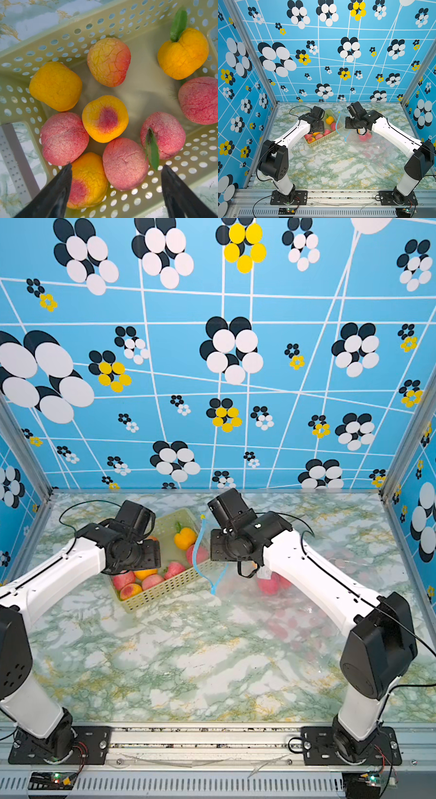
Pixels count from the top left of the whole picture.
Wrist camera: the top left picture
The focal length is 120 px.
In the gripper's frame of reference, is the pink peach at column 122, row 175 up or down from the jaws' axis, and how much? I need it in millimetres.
Down: 62 mm
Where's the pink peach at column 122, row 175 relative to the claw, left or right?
Right
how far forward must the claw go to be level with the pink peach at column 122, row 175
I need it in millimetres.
38 mm
